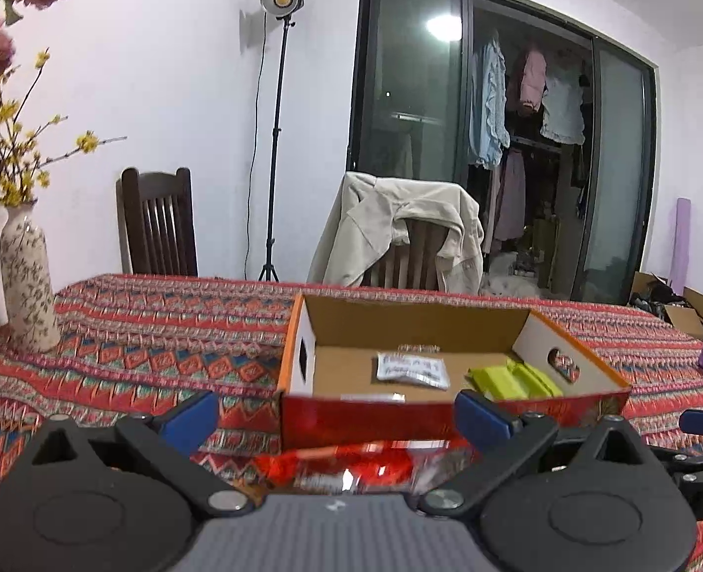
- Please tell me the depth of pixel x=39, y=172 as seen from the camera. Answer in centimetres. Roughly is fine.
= 35
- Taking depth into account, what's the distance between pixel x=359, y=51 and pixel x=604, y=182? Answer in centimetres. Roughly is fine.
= 187
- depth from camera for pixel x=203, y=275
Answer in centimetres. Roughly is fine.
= 138
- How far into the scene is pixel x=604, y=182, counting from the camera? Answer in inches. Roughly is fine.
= 83
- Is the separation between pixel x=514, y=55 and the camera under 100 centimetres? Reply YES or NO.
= NO.
